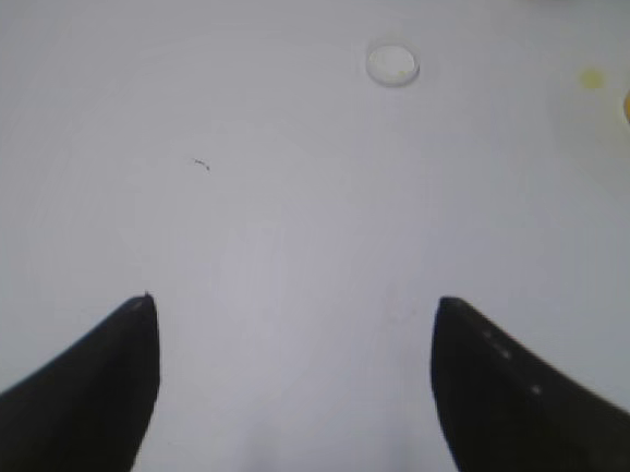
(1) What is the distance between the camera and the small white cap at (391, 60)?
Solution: 0.405 metres
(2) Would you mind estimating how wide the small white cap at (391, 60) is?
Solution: 0.039 metres
